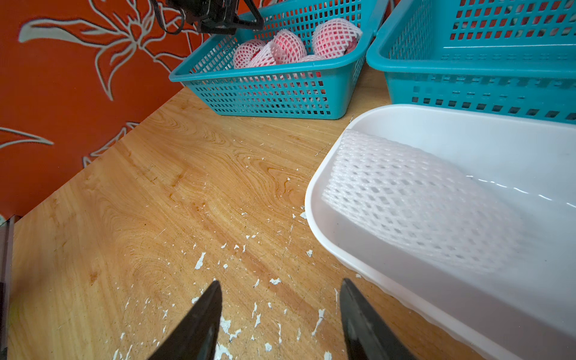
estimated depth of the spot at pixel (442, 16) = 0.314 meters
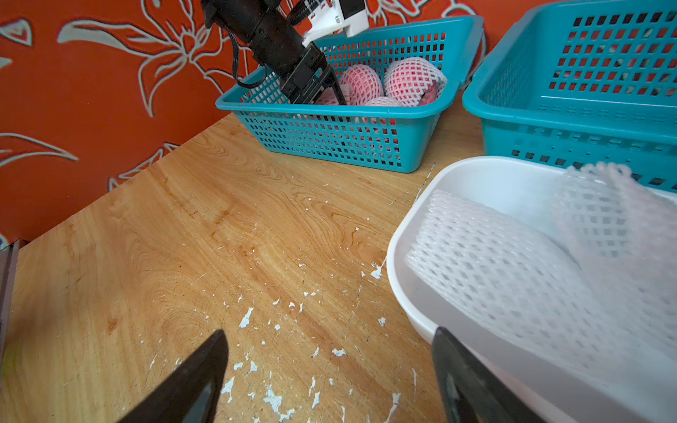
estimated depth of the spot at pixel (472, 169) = 0.221 meters
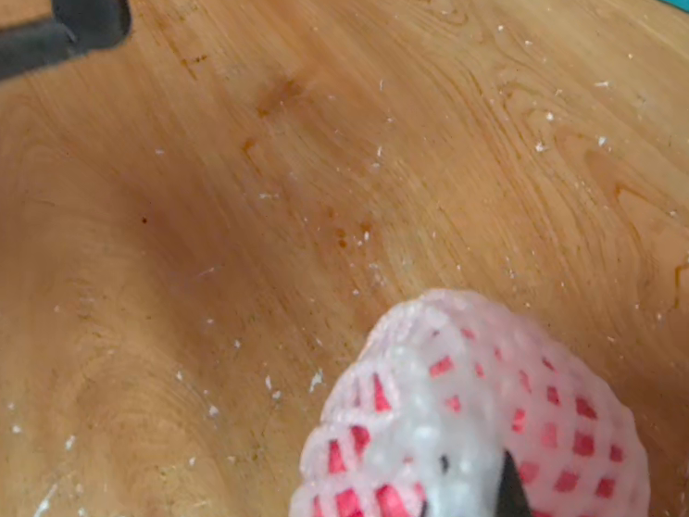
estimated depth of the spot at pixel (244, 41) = 0.353 meters
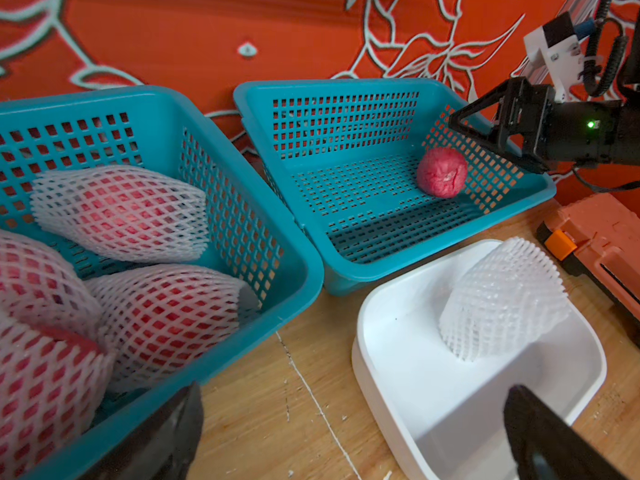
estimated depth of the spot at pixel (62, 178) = 0.281 meters
